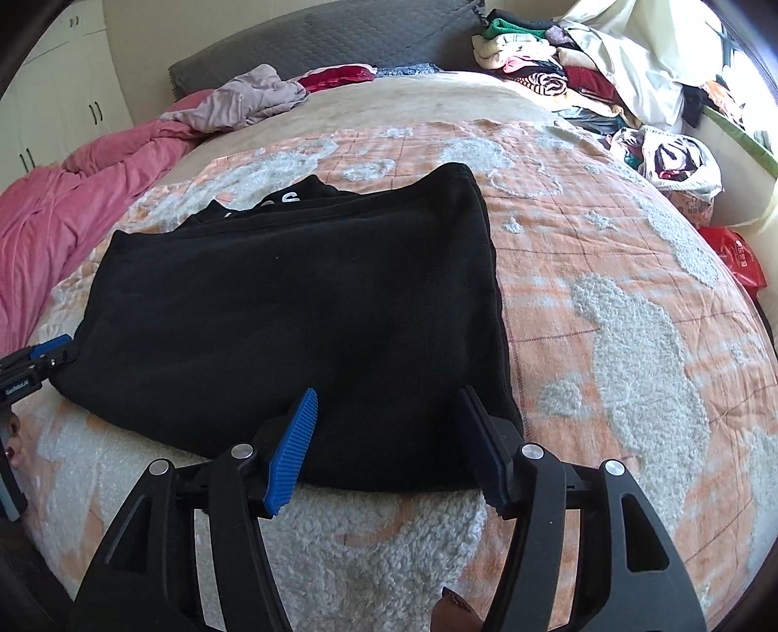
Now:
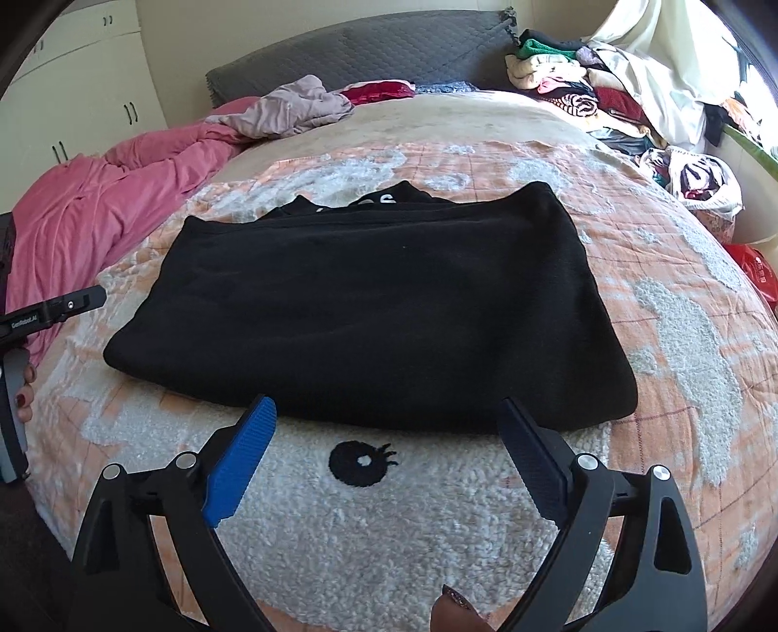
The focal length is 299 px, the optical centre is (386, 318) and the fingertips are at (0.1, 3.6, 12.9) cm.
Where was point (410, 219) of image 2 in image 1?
[306, 219]
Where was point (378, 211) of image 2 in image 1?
[274, 213]
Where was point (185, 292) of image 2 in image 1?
[102, 316]
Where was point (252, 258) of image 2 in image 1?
[155, 275]
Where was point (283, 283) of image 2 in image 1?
[170, 303]
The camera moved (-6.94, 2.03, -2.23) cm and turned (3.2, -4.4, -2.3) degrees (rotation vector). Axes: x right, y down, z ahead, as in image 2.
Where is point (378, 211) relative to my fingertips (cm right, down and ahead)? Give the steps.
Match in image 1: (274, 213)
Lens distortion: too large to triangulate
Estimated depth: about 28.0 cm
Right of the camera: about -0.9 cm
Down from the camera: about -10.5 cm
Offset = (right, down, depth) - fingertips = (-0.9, -10.5, 28.0) - (0.1, 3.6, 12.9) = (-1.0, -14.1, 15.1) cm
Between the fingers? no
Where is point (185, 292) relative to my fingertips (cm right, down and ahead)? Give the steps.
Match in image 1: (102, 316)
Lens distortion: too large to triangulate
Estimated depth: about 22.9 cm
Right of the camera: about -18.5 cm
Down from the camera: about -2.4 cm
Offset = (right, down, depth) - fingertips = (-18.5, -2.4, 22.9) - (0.1, 3.6, 12.9) = (-18.6, -6.0, 10.0) cm
Between the fingers? no
